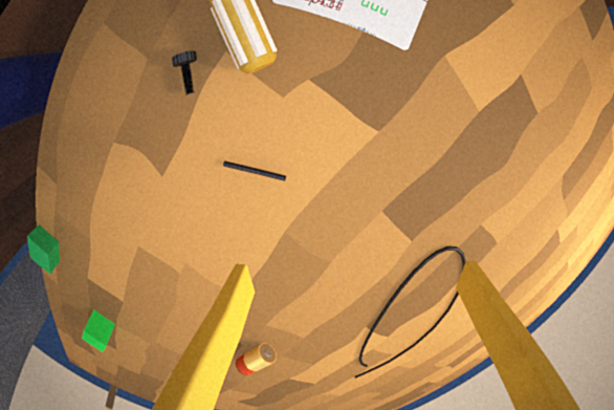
- I need the approach-axis distance from the fingertips to the driver bit located at x=254, y=170. In inches, please.
- About 2.8 in
- Which is closer to the gripper's jaws: the screwdriver located at x=241, y=24, or the battery?
- The screwdriver
- quick check: the cube located at x=97, y=330 left or right of the tool tip
- Left
- Relative to the gripper, how far over to the left or right is the driver bit located at x=254, y=170 in inches?
- Left 2.4 in
- What's the remaining forward stroke to the cube located at x=97, y=330 in inches?
- About 0.6 in
- Exercise: find the lateral displacement from the fingertips to the card. In inches, please.
- Right 0.2 in
- how should u move the fingers to reach point x=518, y=23 (side, height, depth)
In inches, please.
- Right 5.4 in, up 5.9 in and forward 4.1 in
